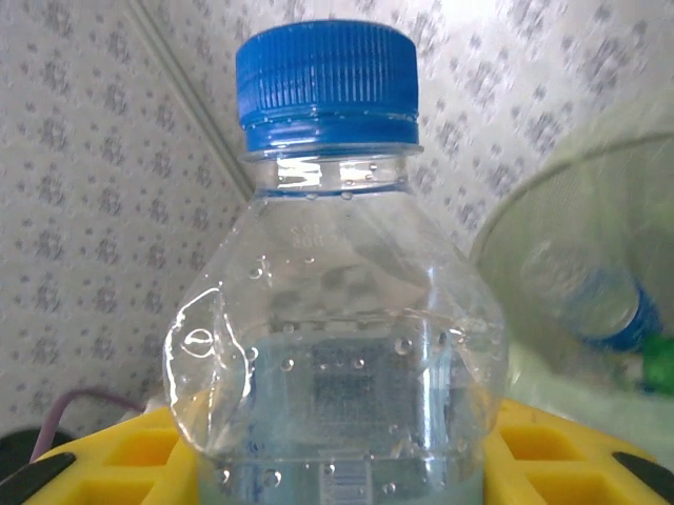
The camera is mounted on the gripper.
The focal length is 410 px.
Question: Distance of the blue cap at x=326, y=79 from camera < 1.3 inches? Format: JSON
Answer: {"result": false}

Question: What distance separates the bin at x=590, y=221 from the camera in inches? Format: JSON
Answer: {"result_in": 13.0}

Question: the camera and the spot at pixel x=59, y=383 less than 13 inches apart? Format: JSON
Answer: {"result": false}

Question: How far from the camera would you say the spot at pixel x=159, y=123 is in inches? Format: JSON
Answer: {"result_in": 29.4}

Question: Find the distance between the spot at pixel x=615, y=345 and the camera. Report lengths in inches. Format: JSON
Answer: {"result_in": 12.6}

